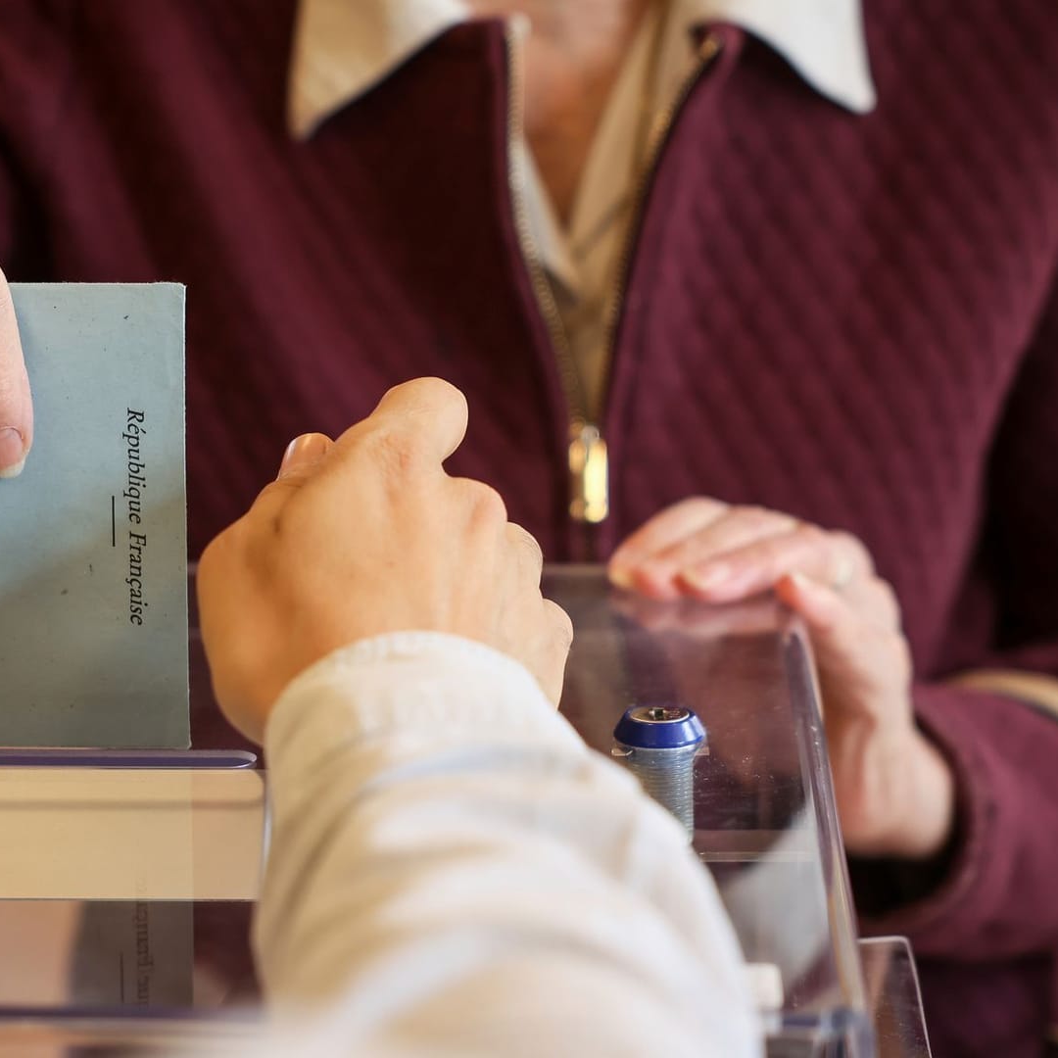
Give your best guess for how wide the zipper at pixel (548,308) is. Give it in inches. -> Approximately 1.3 in
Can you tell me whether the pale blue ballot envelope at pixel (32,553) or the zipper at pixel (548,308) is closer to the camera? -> The pale blue ballot envelope
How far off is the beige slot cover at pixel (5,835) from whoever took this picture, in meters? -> Approximately 0.642 m
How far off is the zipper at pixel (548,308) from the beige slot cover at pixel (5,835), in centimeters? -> Approximately 37.4 cm
